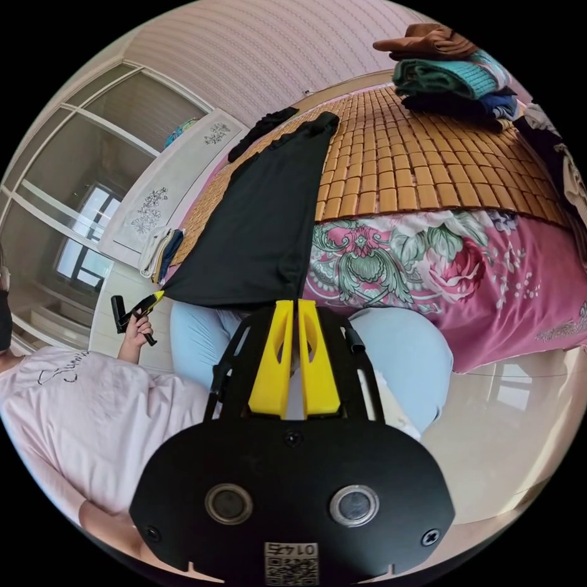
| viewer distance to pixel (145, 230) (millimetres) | 1104 |
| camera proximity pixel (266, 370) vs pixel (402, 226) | pixel (266, 370) |
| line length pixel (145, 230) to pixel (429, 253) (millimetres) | 1733 |
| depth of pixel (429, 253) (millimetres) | 153 |
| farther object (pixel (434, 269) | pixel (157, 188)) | pixel (157, 188) |
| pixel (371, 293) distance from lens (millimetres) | 215 |
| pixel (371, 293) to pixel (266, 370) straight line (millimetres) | 187 |
